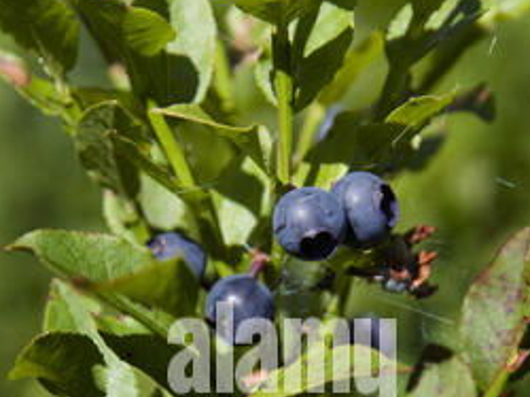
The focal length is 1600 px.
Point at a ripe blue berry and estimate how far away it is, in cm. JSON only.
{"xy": [367, 209], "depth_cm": 16.1}
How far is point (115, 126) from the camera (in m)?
0.166
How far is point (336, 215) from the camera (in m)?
0.158
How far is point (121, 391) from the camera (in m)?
0.169
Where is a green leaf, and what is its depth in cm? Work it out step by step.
Pixel: (113, 268)
Endpoints: (20, 238), (193, 296)
Size in pixels = sqrt((193 - 20)^2 + (296 - 238)^2) = 182 px
Actual size: about 1.7 cm
Distance = focal length * actual size / size in pixels = 1600 * 1.7 / 182 = 14.9 cm
